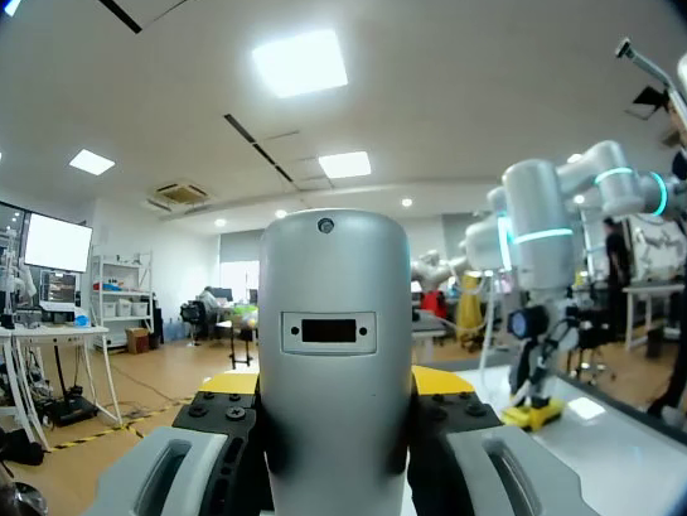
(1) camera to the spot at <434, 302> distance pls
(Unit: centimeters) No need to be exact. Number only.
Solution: 402
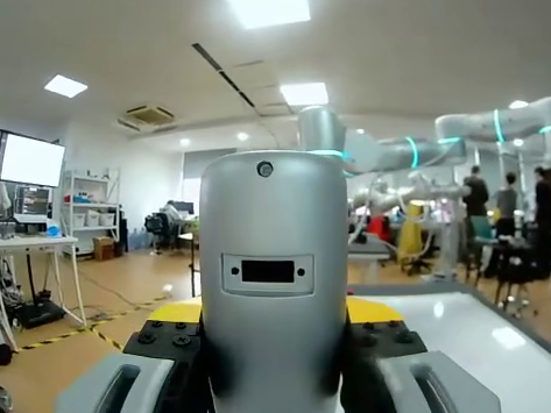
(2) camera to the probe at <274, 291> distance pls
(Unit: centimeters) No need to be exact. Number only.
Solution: 7
